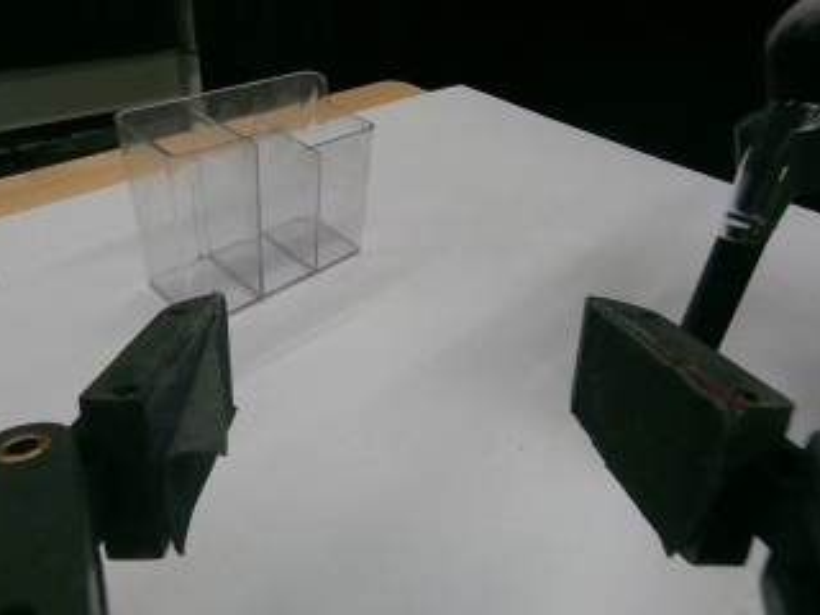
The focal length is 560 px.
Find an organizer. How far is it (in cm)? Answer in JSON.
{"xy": [247, 193], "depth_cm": 27.6}
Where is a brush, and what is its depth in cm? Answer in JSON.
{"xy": [741, 242], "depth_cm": 20.6}
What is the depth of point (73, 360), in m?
0.278
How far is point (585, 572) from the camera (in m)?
0.214
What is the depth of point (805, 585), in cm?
5.5
